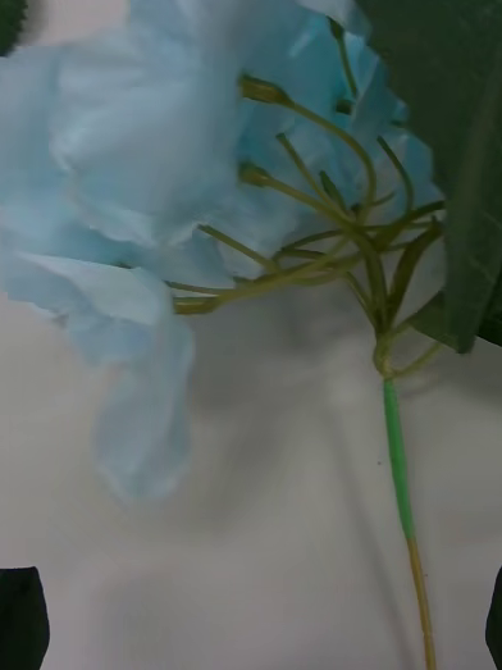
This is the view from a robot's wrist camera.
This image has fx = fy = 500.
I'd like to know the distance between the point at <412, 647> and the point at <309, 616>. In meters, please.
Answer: 0.032 meters
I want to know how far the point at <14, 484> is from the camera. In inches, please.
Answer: 5.7 inches
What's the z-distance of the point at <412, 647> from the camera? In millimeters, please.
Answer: 144 millimeters
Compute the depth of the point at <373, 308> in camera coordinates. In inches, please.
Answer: 5.9 inches
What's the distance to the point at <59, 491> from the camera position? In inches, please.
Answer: 5.7 inches
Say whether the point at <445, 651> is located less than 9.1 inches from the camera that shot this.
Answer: Yes
